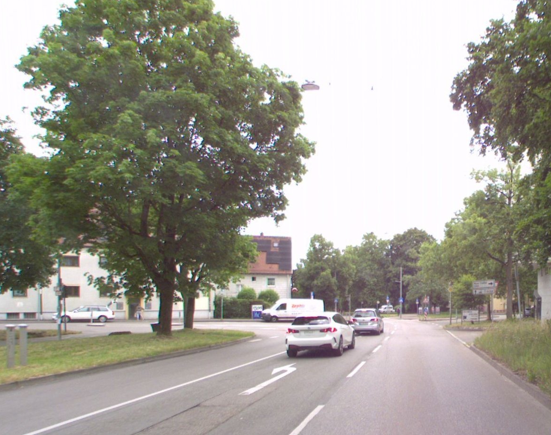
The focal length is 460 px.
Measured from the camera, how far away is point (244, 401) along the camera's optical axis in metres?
8.17

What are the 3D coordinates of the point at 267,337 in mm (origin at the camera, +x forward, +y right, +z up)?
(28528, -403, -7136)

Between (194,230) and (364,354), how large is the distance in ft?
28.5

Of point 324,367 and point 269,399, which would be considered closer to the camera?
point 269,399

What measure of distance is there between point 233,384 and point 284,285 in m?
56.7

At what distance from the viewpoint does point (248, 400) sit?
807cm

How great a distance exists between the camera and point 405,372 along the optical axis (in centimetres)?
1054

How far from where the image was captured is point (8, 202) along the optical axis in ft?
87.9

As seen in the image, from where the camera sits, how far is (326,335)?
1415 centimetres

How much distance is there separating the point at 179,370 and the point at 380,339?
11.3m

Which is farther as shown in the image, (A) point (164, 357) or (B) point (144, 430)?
(A) point (164, 357)

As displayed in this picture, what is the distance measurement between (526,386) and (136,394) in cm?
761

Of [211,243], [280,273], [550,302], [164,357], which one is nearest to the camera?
[164,357]

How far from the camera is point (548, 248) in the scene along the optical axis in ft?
25.6

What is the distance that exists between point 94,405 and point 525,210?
13.1 meters

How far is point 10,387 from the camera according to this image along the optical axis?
442 inches

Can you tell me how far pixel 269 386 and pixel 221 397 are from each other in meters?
1.09

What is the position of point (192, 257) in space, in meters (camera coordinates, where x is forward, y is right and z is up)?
(25.47, -3.85, -2.10)

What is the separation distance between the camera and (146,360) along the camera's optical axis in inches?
619

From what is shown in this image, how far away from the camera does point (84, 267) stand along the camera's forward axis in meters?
49.4

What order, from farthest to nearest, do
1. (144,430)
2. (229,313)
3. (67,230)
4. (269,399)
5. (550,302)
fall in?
(229,313) > (550,302) > (67,230) > (269,399) > (144,430)

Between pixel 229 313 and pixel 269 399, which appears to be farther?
pixel 229 313

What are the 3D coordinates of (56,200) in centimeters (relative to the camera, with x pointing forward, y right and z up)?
(1857, -689, 35)
